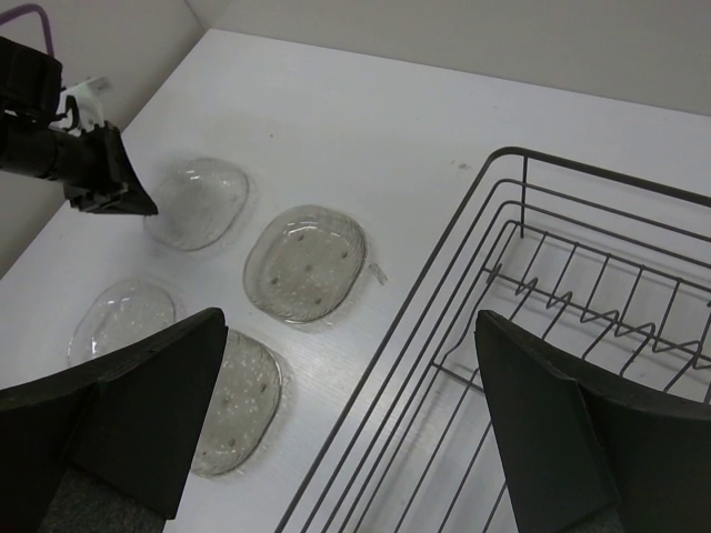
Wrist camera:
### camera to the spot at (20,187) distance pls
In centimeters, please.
65.7 cm.

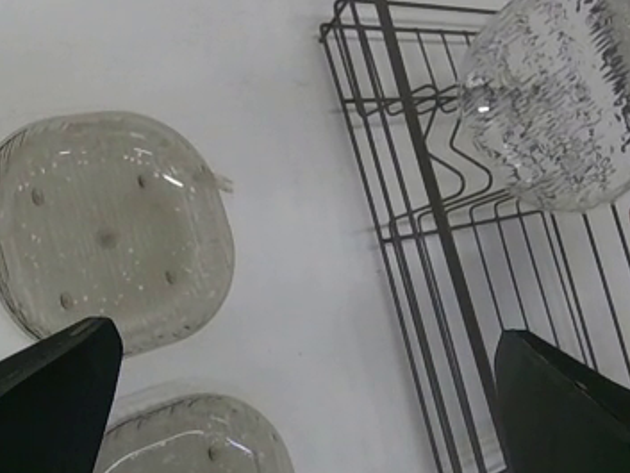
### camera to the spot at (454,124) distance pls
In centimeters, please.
61.4 cm.

